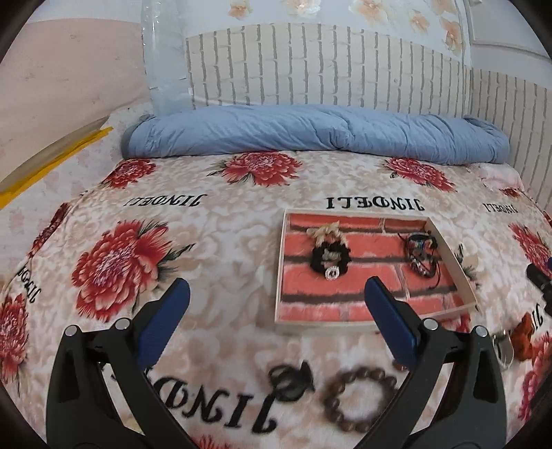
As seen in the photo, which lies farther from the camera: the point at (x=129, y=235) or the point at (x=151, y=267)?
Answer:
I'd go with the point at (x=129, y=235).
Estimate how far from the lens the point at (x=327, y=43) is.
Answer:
Its depth is about 32.2 inches.
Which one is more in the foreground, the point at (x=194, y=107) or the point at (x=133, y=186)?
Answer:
The point at (x=133, y=186) is nearer.
